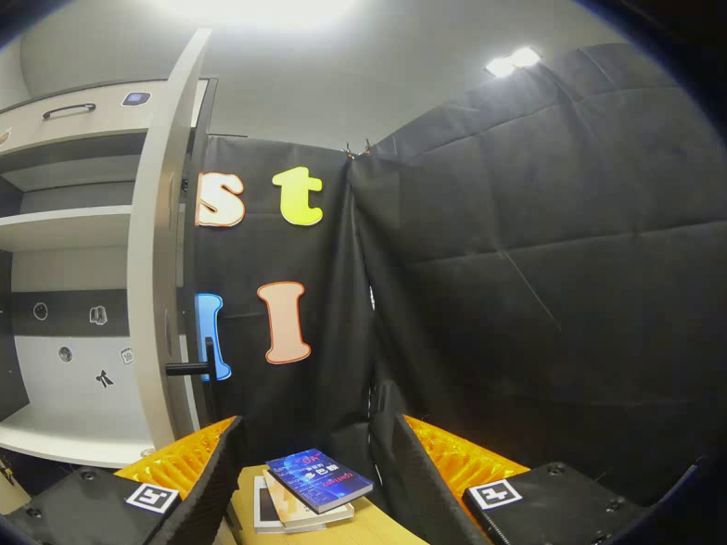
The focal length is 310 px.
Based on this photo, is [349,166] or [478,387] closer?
[478,387]

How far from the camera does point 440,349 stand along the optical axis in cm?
80.8

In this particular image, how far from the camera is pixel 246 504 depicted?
1.615ft

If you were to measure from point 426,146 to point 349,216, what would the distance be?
0.461 m

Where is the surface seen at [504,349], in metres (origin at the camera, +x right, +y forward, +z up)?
(0.344, 0.629, -0.198)

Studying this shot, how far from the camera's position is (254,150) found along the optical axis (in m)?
1.031

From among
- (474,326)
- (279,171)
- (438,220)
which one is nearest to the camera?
(474,326)

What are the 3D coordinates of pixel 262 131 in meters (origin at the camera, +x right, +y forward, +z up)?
(-0.401, 1.089, 0.701)

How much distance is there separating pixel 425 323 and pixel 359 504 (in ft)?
2.026

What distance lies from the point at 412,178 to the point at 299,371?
84.6cm

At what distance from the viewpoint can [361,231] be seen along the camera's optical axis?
1.137m

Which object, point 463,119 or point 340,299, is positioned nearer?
point 463,119

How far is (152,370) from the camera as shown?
0.396 ft

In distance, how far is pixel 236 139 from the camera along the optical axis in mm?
997

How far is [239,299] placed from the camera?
895 millimetres

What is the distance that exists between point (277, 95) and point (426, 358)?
1424 millimetres

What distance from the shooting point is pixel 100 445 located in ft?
0.943

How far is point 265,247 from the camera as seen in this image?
98.2 centimetres

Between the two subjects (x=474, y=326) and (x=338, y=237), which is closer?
(x=474, y=326)

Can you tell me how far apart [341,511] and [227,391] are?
0.572 m

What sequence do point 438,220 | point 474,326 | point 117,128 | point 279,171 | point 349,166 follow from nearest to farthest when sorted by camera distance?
point 117,128 → point 474,326 → point 438,220 → point 279,171 → point 349,166

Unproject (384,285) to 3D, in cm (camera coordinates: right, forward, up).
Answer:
(7.3, 101.8, -4.8)

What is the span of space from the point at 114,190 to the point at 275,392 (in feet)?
2.863
